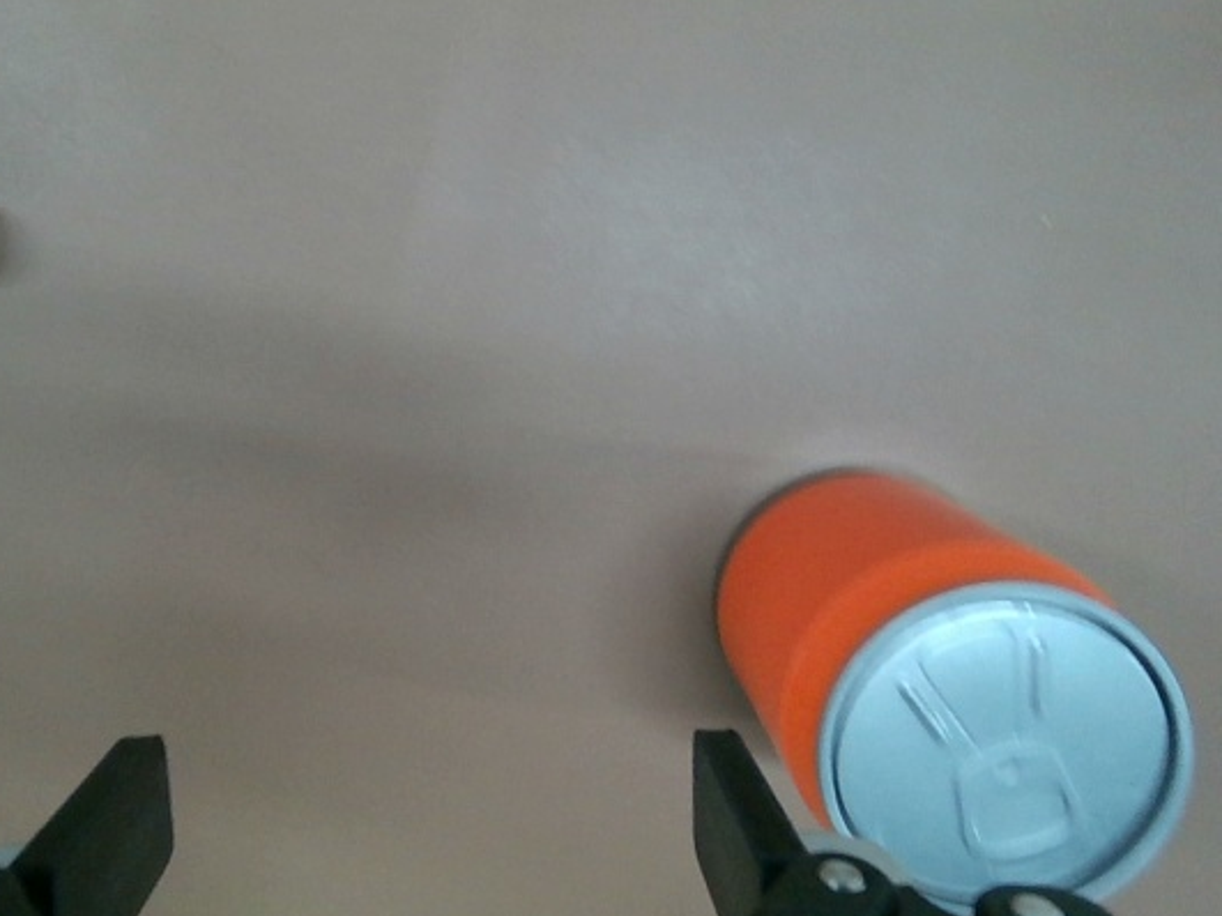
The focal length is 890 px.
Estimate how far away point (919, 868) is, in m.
0.424
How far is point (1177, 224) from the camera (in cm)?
55.8
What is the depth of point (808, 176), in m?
0.568
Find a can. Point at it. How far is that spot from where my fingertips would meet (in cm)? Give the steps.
Where the fingertips would meet: at (432, 744), depth ~ 16.4 cm
Can: at (963, 705), depth ~ 41.0 cm
Forward = object depth - fingertip depth = 41.0 - 16.4 = 24.6 cm
Right of the fingertips ~ 22.9 cm
Down from the fingertips ~ 7.3 cm
Total distance = sqrt(forward**2 + right**2 + down**2) = sqrt(24.6**2 + 22.9**2 + 7.3**2) = 34.4 cm
